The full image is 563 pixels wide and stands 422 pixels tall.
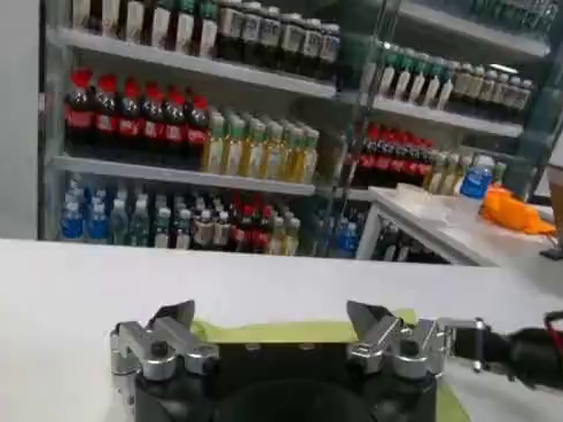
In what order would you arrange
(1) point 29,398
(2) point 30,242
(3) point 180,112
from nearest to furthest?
1. (1) point 29,398
2. (2) point 30,242
3. (3) point 180,112

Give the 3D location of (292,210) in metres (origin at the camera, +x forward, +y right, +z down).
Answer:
(1.584, 0.043, -0.002)

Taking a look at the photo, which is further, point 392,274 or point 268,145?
point 268,145

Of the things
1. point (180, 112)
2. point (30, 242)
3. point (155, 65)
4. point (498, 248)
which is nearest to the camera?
point (30, 242)

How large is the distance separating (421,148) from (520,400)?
1.31 metres

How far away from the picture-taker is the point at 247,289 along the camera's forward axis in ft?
1.71

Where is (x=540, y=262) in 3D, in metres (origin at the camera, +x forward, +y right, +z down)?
(0.974, 0.631, 0.125)

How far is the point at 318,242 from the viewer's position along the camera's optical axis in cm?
145.1

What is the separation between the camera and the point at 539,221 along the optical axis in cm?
124.7

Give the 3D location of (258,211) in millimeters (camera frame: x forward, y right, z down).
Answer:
(1423, -90, 3)

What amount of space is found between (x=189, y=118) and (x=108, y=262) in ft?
2.66

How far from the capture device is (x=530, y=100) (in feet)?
5.79

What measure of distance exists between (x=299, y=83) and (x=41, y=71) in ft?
2.56

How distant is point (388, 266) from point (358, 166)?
0.85 metres

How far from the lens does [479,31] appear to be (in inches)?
61.16

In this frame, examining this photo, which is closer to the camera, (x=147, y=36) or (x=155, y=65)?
(x=147, y=36)

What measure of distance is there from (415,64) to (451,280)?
1.04m

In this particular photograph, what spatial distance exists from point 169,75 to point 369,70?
0.73m

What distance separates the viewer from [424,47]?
5.501ft

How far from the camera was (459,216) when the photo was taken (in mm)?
1105

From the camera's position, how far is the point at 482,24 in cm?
158.0

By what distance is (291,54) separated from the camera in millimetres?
1297

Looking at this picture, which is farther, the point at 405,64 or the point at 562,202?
the point at 405,64
